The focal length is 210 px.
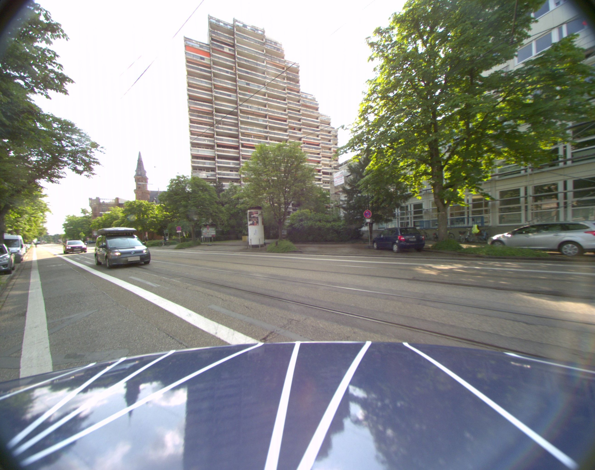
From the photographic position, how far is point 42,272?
12668 mm

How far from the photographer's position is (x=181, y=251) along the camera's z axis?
23.4 m

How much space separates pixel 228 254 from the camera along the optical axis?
1721 cm

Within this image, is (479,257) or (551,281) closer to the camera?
(551,281)

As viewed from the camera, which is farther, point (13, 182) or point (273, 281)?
point (13, 182)

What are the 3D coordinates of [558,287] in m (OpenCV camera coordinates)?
(6.36, 1.23, 5.12)

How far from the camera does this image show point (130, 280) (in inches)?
327

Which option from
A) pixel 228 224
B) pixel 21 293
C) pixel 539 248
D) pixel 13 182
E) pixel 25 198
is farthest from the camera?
pixel 228 224

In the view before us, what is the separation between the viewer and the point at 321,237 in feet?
70.3

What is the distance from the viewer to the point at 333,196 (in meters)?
32.8

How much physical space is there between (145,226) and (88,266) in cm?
4426

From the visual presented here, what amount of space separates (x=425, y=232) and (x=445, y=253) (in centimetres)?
1034

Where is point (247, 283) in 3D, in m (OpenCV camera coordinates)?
(-1.65, 1.48, 6.74)

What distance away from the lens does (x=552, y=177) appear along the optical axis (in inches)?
556

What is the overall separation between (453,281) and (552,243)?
255 inches

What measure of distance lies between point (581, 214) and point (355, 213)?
14.0 m

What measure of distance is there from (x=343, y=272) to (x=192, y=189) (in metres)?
27.1

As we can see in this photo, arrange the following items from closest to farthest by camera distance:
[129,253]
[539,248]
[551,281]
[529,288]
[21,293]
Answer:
[529,288] < [551,281] < [21,293] < [539,248] < [129,253]

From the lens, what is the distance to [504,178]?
16.3 m

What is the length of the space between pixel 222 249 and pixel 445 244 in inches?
822

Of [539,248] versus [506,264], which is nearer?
[506,264]

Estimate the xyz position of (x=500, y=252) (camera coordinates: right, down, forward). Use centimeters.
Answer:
(860, 64, 889)

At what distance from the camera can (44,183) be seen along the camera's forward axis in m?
14.2
